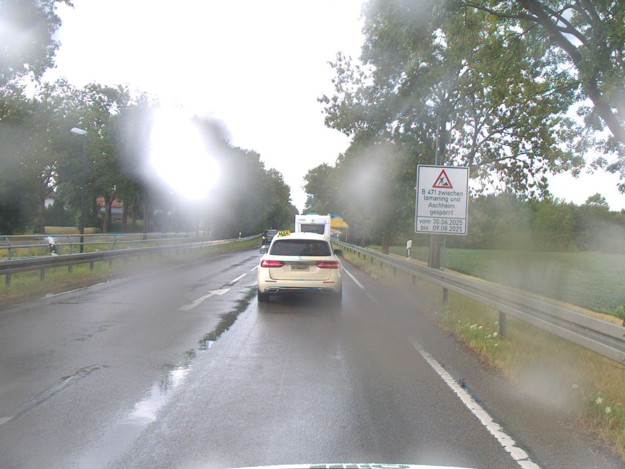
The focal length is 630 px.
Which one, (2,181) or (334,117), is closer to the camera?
(334,117)

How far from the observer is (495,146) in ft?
86.9

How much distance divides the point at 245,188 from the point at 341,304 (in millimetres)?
65092

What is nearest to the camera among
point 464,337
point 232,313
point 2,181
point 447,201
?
point 464,337

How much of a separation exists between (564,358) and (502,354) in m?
0.97

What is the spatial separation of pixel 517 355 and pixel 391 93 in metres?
21.8

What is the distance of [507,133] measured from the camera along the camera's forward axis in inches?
1141

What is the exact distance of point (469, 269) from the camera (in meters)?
48.0

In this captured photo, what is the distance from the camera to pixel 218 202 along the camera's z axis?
3047 inches

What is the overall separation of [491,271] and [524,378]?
4115cm

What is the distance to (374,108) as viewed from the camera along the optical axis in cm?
2895

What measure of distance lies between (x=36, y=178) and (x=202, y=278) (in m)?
37.5

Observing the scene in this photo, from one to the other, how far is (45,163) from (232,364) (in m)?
57.6

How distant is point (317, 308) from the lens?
41.8ft

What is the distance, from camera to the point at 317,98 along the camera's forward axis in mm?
31475

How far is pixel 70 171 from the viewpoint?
2359 inches

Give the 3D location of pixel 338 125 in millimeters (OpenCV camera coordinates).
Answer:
(1202, -4868, 29458)

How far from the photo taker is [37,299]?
49.5ft

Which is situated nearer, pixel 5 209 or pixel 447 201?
pixel 447 201

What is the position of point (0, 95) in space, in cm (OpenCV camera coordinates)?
(-2030, -859, 4146)

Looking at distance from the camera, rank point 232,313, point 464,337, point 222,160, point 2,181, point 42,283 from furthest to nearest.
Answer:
point 222,160, point 2,181, point 42,283, point 232,313, point 464,337

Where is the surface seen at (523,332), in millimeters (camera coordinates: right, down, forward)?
(3422, 1519, 10164)

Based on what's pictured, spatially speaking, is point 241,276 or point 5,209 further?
point 5,209
